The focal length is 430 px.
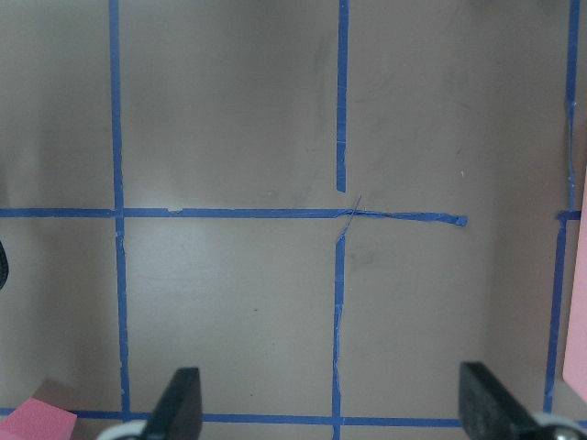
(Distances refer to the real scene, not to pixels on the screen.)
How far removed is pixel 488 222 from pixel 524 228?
0.126 ft

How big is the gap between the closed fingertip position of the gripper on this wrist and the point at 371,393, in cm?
35.7

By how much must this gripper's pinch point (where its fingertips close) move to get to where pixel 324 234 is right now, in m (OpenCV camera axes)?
(0.020, -0.044, 0.301)

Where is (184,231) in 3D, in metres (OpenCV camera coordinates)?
(-0.120, 0.011, 0.467)

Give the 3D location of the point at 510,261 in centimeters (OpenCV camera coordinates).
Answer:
(23.2, 4.3, 45.7)

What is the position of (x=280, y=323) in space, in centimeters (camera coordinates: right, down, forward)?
(-1.6, 11.4, 47.5)

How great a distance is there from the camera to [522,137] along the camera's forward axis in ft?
1.449

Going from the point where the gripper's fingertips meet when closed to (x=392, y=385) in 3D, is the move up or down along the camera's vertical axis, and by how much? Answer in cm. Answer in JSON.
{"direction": "down", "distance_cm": 12.7}

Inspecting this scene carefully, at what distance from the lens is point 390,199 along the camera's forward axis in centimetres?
45.5

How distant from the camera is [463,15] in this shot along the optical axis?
430mm

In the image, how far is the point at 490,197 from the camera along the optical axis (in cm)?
45.0

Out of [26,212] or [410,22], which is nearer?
[410,22]

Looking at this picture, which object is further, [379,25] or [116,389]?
[116,389]

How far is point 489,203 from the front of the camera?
1.480ft

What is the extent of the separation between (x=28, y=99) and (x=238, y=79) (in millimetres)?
228

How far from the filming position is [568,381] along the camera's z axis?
1.504ft

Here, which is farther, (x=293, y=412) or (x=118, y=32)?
(x=293, y=412)

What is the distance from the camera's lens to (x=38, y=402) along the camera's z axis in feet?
1.599

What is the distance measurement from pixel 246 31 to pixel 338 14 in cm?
9.7

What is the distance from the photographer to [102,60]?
17.66 inches

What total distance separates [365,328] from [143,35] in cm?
39.4

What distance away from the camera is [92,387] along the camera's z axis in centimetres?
49.3

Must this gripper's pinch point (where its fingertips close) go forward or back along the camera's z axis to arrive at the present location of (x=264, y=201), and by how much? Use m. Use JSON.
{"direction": "forward", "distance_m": 0.299}

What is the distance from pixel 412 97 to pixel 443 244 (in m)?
0.159

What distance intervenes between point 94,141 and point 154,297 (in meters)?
0.182
